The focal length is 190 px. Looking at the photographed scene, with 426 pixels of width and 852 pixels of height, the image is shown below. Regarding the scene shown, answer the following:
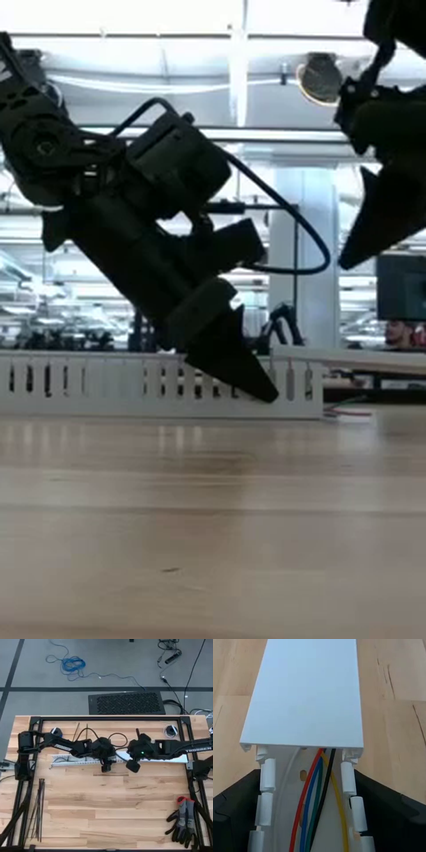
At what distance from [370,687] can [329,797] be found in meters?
0.086

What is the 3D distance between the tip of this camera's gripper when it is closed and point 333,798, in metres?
0.018

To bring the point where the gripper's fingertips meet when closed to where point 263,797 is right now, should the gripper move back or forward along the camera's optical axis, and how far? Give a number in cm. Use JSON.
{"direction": "back", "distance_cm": 3.0}

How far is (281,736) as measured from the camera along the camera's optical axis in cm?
8.2

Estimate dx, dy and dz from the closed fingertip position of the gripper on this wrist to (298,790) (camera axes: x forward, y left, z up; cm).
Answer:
(0.2, 0.5, -0.6)

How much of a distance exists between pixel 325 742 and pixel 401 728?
0.072 meters

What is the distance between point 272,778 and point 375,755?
0.069 m

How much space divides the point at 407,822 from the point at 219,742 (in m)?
0.110

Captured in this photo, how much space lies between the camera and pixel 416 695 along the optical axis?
0.480 ft

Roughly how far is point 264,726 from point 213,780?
0.180ft

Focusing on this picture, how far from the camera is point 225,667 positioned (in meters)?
0.144

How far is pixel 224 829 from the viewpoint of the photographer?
5.1 cm

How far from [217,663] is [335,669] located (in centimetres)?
10.5

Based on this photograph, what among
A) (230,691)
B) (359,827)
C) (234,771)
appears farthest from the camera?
(230,691)

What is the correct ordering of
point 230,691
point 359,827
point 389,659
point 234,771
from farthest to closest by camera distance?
point 389,659, point 230,691, point 234,771, point 359,827

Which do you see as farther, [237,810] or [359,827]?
[359,827]

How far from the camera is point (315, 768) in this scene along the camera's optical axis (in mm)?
117

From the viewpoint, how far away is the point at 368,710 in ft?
0.452

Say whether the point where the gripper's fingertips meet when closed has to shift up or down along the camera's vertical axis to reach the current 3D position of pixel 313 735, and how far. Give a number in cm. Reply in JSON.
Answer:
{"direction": "up", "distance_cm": 2.4}

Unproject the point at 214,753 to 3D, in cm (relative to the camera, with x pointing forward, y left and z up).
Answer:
(11.4, 6.7, -0.5)

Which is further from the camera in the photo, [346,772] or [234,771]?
[234,771]

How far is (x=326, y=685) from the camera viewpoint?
96 millimetres

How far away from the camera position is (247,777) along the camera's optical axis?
0.088 metres

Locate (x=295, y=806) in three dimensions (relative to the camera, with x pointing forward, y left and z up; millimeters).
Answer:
(108, 14, -35)

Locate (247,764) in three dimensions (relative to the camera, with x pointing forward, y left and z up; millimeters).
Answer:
(114, 45, -12)

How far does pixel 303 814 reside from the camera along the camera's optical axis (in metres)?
0.107

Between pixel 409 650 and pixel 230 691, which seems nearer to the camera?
pixel 230 691
